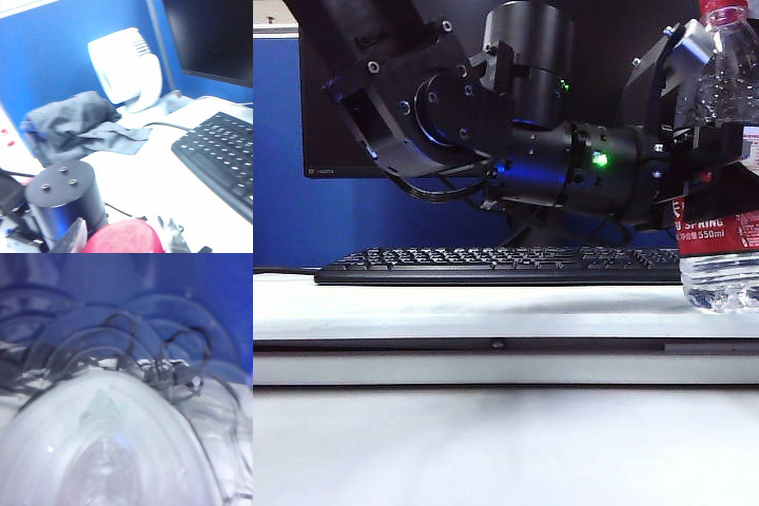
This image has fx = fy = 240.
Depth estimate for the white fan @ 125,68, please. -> Approximately 0.676 meters
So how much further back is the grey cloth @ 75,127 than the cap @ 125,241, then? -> Approximately 0.580 meters
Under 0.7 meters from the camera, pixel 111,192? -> Yes
